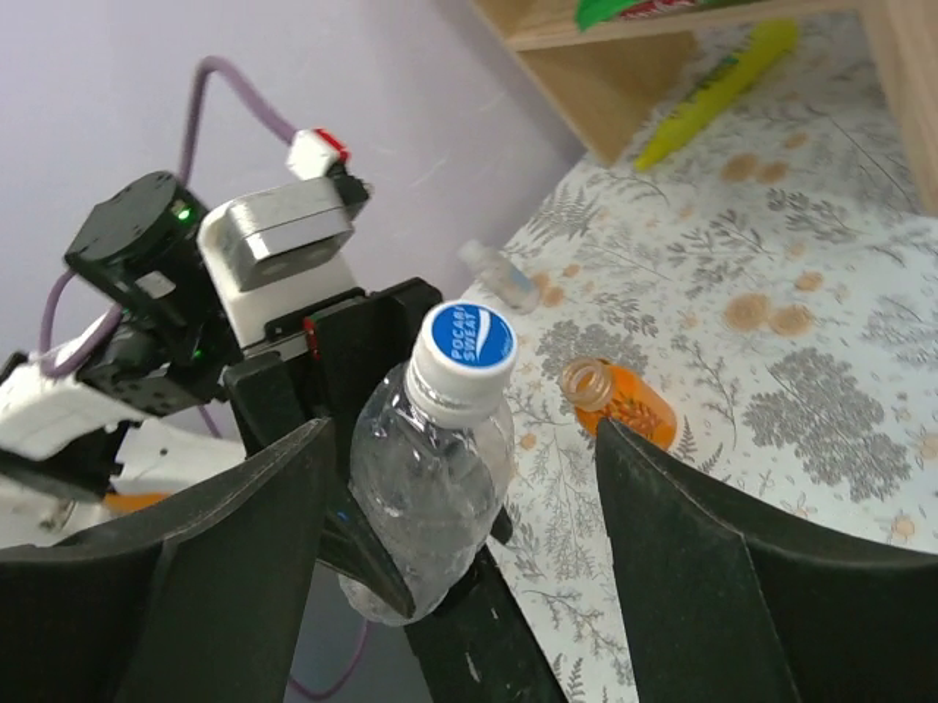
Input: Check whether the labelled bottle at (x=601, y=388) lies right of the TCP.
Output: Yes
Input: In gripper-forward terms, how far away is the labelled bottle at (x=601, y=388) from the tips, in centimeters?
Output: 19.0
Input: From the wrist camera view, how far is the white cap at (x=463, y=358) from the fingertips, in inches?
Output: 1.0
